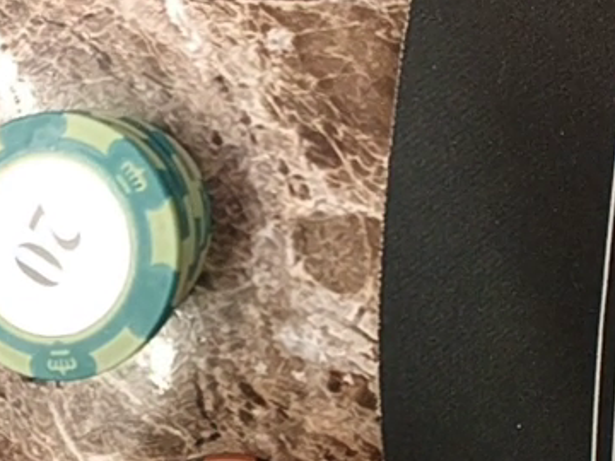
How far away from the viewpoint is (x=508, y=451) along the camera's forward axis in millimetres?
107

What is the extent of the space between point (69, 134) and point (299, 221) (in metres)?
0.046

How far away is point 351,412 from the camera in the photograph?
4.30 inches

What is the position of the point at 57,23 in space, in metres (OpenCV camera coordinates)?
(-0.049, -0.043, 0.105)

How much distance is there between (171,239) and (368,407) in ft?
0.180

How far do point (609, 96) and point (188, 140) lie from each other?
0.081m

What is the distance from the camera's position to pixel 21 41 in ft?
0.346

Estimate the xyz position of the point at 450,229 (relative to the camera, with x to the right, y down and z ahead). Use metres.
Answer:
(0.026, 0.000, 0.105)

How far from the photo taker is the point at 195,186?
0.091m

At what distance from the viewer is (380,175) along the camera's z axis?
0.106 m

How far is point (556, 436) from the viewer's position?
107 mm

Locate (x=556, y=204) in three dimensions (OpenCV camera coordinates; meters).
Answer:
(0.047, -0.006, 0.104)

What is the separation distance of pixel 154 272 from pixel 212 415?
45 mm

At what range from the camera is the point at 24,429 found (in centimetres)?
11.0

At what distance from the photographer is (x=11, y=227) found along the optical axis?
0.251 ft

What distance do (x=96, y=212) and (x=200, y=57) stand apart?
4.2 cm

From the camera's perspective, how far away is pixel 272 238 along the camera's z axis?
10.7 centimetres

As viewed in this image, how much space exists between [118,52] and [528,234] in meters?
0.084
